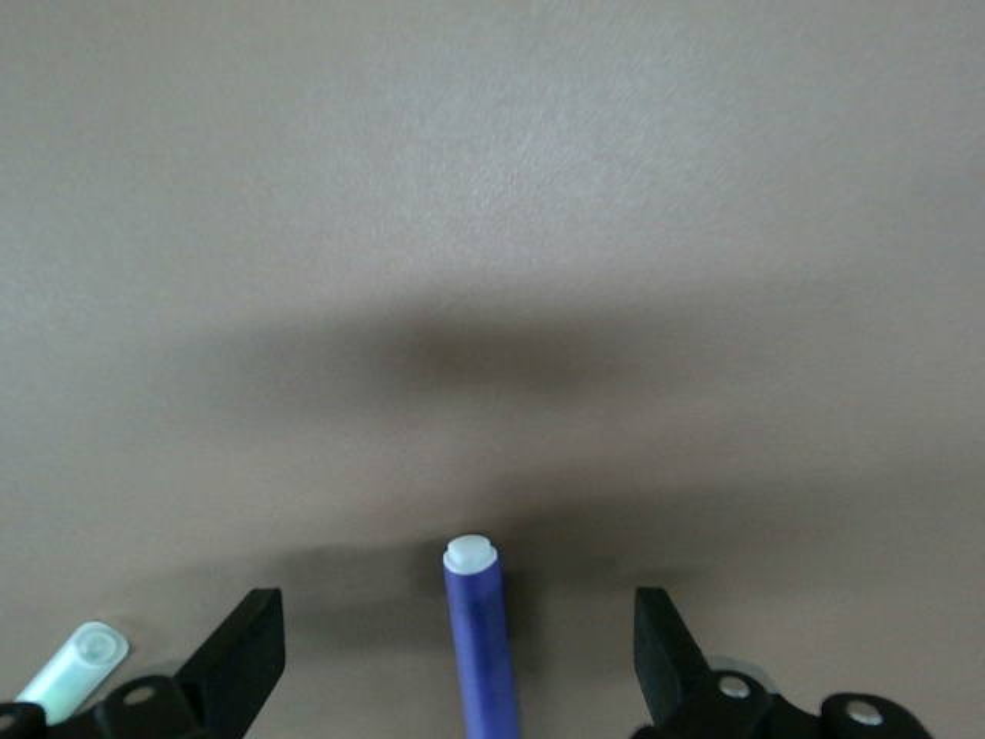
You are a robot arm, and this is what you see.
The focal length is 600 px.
**Question:** What would it take, sideways and vertically, for the arm to point at the purple pen @ x=473, y=576 (inches)?
**Answer:** right by 0.1 in, then up by 0.3 in

**Question:** What's the range from the camera to the purple pen @ x=473, y=576 (inches)?
**Answer:** 6.4 in

